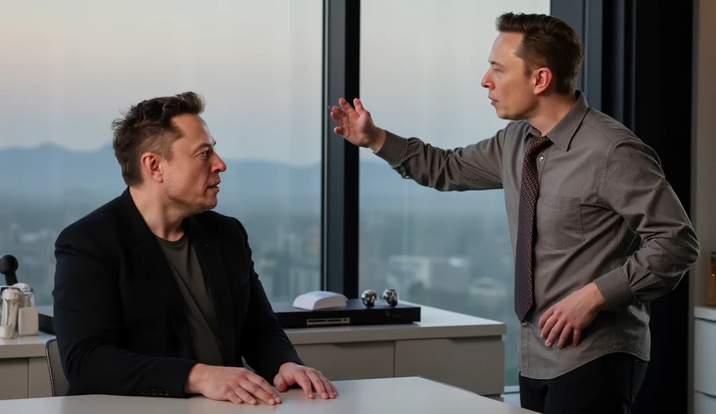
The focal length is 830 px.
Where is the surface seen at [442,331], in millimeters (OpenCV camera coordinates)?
(298, 439, 2922)

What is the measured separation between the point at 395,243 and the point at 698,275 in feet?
4.39

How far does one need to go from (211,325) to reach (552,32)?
120 centimetres

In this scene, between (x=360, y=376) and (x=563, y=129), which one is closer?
(x=563, y=129)

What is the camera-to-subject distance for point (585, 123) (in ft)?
7.08

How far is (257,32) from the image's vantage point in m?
3.33

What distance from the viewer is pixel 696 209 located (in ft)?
11.8

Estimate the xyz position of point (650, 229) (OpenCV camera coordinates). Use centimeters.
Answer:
(71, 5, 199)

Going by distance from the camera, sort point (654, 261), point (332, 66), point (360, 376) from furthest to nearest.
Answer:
point (332, 66), point (360, 376), point (654, 261)

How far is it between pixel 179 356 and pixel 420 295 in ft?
5.77

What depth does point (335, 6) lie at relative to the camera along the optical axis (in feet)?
11.1

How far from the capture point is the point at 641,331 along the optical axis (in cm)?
213

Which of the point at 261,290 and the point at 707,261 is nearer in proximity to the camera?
the point at 261,290

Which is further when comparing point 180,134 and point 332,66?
point 332,66

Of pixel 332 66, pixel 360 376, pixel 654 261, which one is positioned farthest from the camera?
pixel 332 66

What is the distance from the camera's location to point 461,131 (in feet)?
12.2

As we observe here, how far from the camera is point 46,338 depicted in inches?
99.0

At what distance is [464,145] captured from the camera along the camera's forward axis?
3.69 meters

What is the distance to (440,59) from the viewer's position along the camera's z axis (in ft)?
12.0

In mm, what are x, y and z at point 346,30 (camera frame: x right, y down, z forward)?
(-47, -712, 3332)

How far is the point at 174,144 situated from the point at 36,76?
1128mm

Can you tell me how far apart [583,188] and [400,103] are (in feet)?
5.21

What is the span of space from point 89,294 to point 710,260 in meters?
2.76
